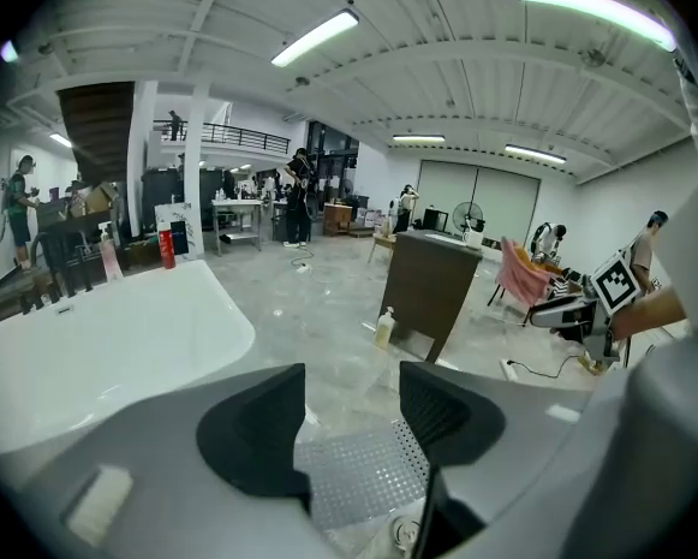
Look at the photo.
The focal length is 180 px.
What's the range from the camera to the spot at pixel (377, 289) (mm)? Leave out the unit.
2047
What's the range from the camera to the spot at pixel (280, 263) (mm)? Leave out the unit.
2418
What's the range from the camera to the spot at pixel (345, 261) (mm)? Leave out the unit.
2805
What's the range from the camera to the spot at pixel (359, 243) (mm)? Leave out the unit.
4142
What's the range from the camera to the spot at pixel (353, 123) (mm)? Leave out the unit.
3605
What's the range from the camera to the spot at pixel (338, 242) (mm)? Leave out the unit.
4012
